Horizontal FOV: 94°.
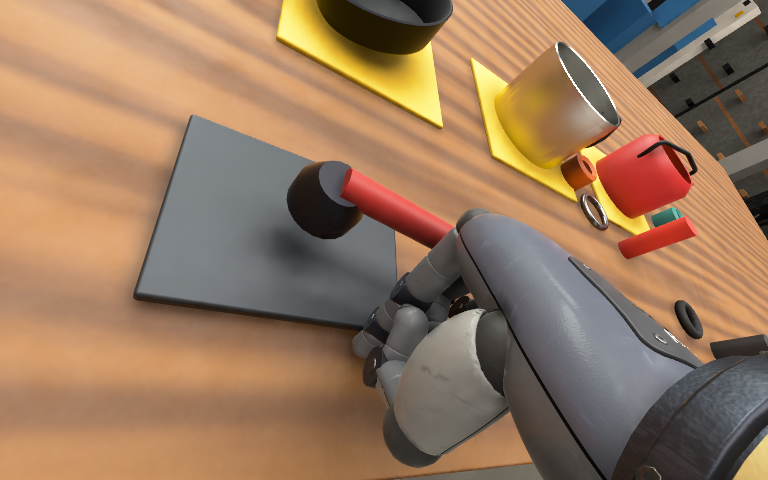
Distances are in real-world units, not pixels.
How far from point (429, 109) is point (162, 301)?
272 mm

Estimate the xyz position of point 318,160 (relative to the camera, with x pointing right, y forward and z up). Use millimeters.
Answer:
(-43, 233, 52)

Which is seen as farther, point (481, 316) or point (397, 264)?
point (397, 264)

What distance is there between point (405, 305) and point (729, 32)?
8.910 meters

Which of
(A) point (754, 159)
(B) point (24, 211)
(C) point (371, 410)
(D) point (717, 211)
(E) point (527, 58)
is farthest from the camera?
(A) point (754, 159)

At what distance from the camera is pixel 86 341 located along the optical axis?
5.16 inches

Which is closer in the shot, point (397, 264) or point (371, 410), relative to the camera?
point (371, 410)

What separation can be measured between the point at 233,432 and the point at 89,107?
0.523 feet

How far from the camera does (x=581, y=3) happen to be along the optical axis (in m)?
4.159

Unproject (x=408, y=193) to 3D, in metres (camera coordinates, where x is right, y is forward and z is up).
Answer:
(0.019, 0.273, 0.035)

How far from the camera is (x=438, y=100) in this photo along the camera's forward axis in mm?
350

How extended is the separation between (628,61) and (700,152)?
13.519 ft

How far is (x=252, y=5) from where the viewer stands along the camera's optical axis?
25.9cm

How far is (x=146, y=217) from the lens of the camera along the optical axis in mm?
160

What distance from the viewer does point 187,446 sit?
13.5 centimetres

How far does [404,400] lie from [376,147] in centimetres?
20.4

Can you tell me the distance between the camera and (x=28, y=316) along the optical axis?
125mm

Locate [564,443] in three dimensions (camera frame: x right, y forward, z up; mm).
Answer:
(34, 68, -39)

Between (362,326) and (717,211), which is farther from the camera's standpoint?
(717,211)

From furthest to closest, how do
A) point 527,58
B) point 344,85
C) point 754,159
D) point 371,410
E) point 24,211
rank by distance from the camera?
point 754,159, point 527,58, point 344,85, point 371,410, point 24,211

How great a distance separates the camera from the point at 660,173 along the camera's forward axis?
1.578 ft

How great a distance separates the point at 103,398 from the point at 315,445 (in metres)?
0.085

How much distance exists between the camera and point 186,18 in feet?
0.719
